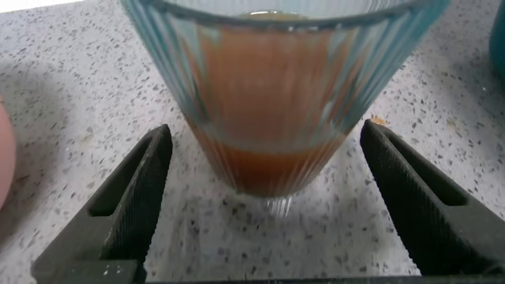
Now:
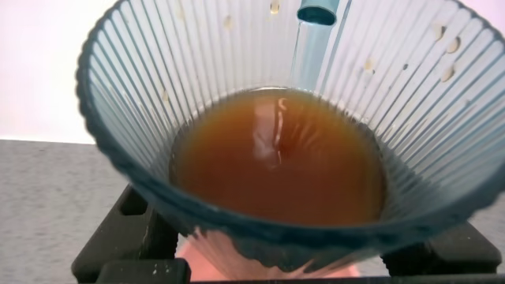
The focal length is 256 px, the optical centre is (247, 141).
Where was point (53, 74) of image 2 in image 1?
out of view
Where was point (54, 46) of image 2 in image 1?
out of view
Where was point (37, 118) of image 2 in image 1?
out of view
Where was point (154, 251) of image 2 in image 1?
on the gripper
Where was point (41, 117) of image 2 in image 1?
out of view
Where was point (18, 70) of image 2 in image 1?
out of view
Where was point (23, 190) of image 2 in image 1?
out of view
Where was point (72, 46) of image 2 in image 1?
out of view
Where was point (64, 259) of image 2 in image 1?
out of view
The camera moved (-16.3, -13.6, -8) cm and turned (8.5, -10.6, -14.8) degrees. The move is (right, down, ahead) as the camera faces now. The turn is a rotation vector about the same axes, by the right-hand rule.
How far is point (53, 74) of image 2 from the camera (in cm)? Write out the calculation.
Match in image 1: out of view, so can't triangulate
Estimated depth ~ 29.3 cm
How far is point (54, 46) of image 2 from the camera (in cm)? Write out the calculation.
Match in image 1: out of view, so can't triangulate
Estimated depth ~ 26.6 cm
